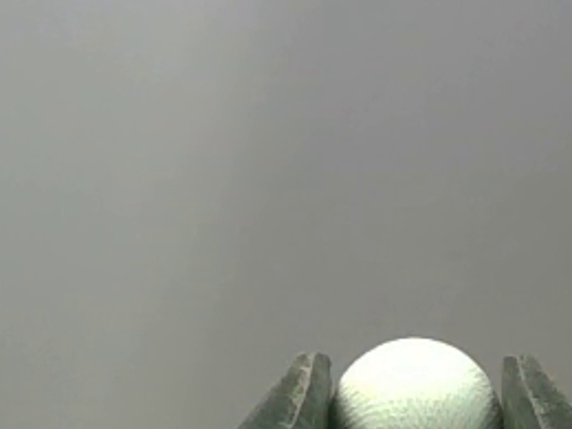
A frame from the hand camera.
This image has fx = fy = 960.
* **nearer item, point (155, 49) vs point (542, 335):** Point (155, 49)
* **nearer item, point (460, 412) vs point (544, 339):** Point (460, 412)
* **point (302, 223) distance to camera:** 71.8cm
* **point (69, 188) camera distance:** 66.3cm
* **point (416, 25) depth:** 71.3cm
